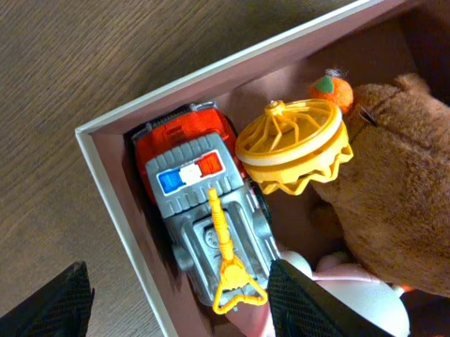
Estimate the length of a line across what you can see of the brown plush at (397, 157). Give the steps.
Actual size ≈ 10.5 cm
Edge pixels: (397, 78), (397, 283)
Apparent size = 283 − 78 = 205 px
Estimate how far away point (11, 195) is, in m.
0.22
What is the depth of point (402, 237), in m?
0.14
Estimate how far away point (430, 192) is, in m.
0.12
